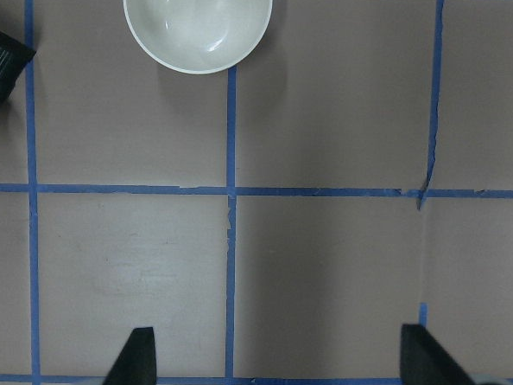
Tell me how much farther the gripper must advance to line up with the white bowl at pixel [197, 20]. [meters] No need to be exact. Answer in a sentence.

Looking down the gripper's axis, the fingertips are behind the white bowl at pixel [197, 20] by 0.33 meters.

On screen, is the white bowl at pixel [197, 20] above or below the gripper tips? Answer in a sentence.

In the image, the white bowl at pixel [197, 20] is above the gripper tips.

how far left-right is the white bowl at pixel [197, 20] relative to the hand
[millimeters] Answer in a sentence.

The left/right gap between the gripper fingers and the white bowl at pixel [197, 20] measures 69 millimeters to the left.

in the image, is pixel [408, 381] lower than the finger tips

Yes.

